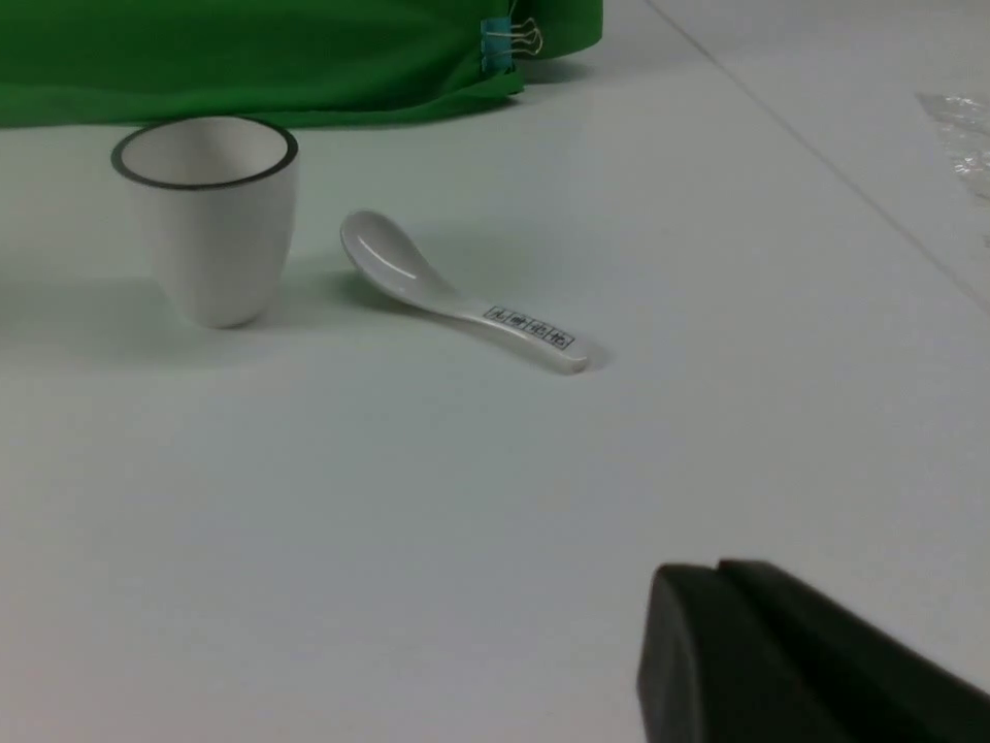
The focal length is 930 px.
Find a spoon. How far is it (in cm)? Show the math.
Location: (385, 256)
Edge pixels: (341, 227), (571, 373)
Size in the image = sqrt((571 - 341)^2 + (373 - 227)^2) = 272 px
Actual size: about 12.8 cm
Depth = focal length * actual size / size in the image = 930 * 12.8 / 272 = 43.8 cm
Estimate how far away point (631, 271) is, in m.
0.458
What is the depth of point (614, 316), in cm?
42.6
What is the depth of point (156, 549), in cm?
31.6
